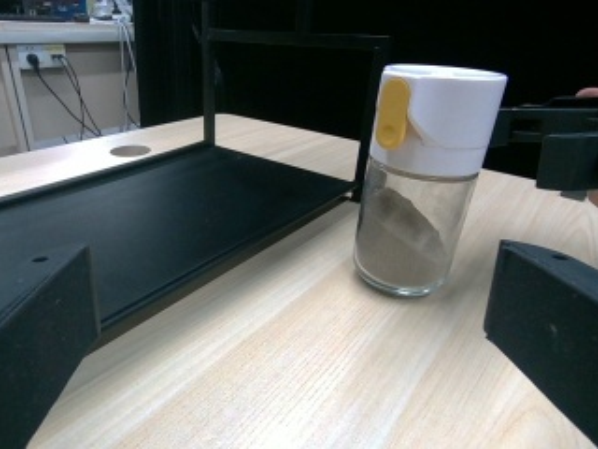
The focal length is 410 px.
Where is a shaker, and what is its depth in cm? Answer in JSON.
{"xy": [438, 101], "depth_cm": 18.7}
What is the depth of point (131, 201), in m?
0.34
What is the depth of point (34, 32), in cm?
143.7
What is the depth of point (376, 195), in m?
0.23
